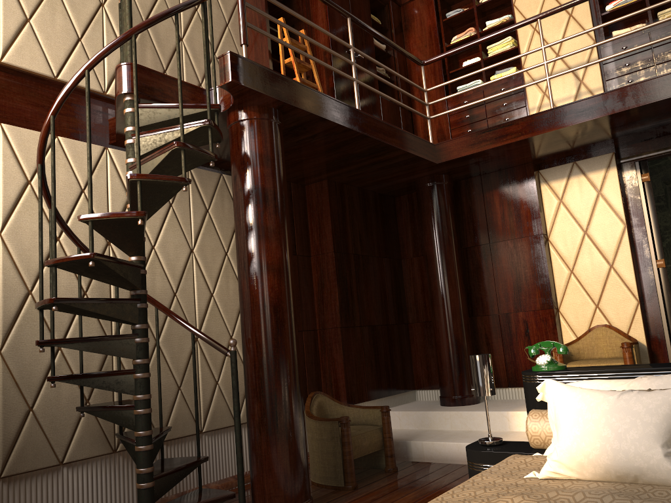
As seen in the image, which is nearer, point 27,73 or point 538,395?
point 538,395

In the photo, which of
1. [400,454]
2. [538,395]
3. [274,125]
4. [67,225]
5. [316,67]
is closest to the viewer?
[538,395]

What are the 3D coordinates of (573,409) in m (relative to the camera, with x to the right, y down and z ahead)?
(0.75, 0.50, 1.84)

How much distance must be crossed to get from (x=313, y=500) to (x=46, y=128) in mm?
2394

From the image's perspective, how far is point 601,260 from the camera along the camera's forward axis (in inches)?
178

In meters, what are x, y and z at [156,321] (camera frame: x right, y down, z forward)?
(-1.00, 0.39, 3.25)

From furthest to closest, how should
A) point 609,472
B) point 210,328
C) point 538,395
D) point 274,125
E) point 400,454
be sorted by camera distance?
point 400,454, point 210,328, point 274,125, point 538,395, point 609,472

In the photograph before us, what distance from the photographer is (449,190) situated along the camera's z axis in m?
4.98

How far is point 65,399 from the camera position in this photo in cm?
303

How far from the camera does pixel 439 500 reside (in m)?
1.73

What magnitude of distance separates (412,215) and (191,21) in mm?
2560

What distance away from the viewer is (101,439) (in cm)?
315

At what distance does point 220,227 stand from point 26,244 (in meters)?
1.35

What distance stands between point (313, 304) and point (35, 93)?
2498mm

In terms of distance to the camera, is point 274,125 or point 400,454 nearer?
point 274,125

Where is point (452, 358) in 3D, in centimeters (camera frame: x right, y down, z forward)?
(95, 87, 474)

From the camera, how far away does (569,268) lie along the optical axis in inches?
185

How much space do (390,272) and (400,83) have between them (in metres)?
1.85

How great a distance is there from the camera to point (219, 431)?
12.5ft

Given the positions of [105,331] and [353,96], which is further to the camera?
[353,96]

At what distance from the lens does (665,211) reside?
5.70m

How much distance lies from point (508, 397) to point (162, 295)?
9.67ft

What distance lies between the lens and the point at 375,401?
4.85 metres
